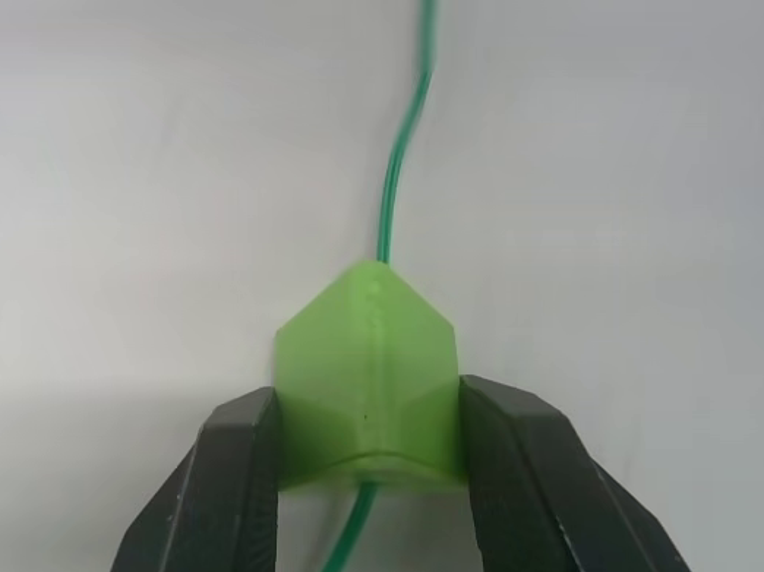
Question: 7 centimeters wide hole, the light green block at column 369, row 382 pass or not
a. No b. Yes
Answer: b

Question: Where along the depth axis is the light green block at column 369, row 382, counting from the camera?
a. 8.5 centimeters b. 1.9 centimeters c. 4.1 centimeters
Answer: a

